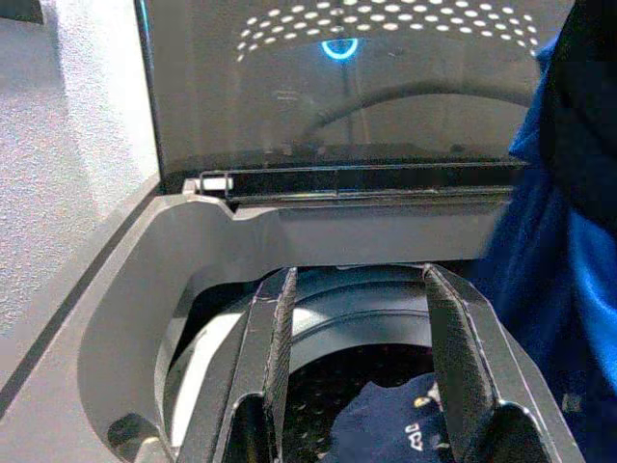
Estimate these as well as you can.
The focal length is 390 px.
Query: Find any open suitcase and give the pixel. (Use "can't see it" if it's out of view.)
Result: can't see it
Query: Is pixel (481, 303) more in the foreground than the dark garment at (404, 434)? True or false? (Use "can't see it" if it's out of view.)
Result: True
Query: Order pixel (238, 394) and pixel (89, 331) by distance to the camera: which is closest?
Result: Pixel (238, 394)
